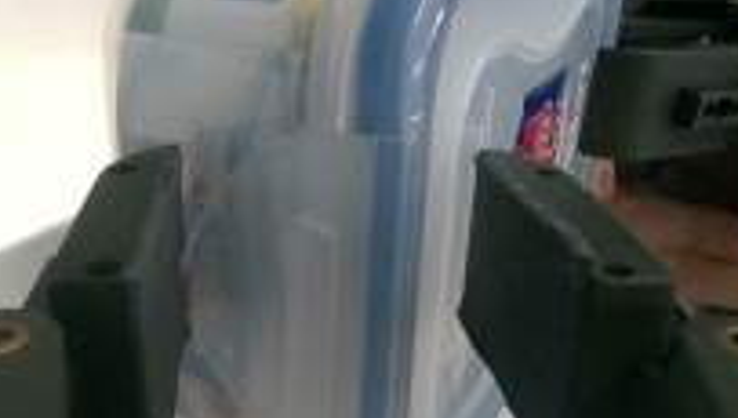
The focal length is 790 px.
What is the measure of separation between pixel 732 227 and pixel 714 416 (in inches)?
7.25

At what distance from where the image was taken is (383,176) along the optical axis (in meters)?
0.102

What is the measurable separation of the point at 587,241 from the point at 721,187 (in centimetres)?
17.4

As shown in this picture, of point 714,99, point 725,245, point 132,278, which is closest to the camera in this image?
point 132,278

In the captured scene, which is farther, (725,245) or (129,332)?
(725,245)

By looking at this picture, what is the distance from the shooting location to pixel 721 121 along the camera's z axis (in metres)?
0.181

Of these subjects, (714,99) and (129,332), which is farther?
(714,99)

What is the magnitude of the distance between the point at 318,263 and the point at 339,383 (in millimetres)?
20

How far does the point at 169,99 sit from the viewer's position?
0.123 m

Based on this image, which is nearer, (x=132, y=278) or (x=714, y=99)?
(x=132, y=278)

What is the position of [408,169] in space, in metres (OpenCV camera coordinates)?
(0.005, -0.005, 0.103)

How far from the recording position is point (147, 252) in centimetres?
8.4

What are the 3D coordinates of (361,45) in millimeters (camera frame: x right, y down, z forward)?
(-1, -20, 98)

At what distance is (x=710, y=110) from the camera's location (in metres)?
0.180

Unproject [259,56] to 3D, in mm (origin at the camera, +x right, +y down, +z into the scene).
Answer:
(-16, -21, 111)

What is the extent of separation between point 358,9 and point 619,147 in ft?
0.332

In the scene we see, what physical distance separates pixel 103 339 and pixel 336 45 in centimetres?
4.6

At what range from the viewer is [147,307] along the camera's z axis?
0.082 m

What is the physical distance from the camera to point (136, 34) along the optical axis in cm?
12.7

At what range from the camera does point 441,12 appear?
101mm

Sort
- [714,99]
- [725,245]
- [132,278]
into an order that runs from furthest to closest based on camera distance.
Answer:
[725,245] → [714,99] → [132,278]

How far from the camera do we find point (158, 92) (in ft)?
0.407
